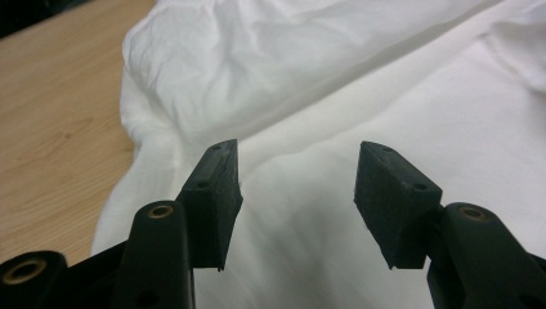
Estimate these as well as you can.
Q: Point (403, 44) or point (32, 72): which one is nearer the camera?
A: Point (403, 44)
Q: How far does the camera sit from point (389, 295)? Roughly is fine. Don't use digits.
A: Five inches
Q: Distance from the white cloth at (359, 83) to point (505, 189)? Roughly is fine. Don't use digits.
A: Four inches
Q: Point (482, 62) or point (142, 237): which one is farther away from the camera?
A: Point (482, 62)
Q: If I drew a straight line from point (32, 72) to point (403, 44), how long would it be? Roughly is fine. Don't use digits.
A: Thirteen inches
